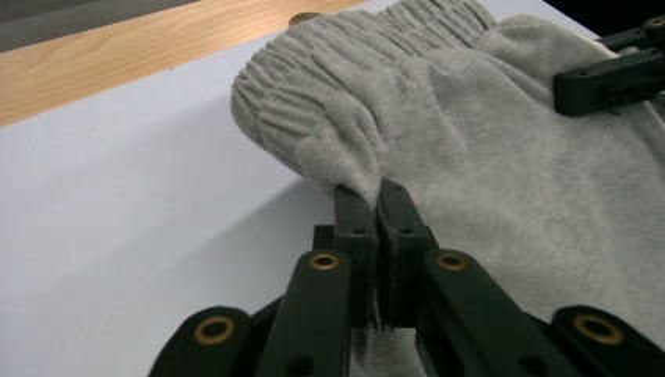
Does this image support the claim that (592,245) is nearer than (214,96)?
Yes

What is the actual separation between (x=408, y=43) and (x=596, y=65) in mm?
93

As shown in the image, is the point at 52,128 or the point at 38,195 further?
the point at 52,128

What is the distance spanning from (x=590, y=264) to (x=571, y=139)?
65mm

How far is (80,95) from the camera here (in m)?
0.239

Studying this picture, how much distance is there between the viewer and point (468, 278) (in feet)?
0.212

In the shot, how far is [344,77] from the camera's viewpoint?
0.397ft

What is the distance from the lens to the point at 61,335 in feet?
0.479

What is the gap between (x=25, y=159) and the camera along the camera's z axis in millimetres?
186

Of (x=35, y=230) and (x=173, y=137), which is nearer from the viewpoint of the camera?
(x=35, y=230)

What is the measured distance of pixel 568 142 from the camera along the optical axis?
0.550 feet

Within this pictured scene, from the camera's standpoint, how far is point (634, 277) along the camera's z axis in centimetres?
15.2

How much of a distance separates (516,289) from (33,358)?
0.639 ft

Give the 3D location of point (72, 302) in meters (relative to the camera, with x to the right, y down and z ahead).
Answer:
(-0.118, 0.052, 0.153)

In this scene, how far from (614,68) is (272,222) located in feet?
0.594

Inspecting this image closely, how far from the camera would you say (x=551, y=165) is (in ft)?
0.528

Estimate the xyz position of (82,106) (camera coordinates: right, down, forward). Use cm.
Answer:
(-15.6, -5.1, 21.1)

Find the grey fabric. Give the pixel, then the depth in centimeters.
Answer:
(485,165), 15.1 centimeters
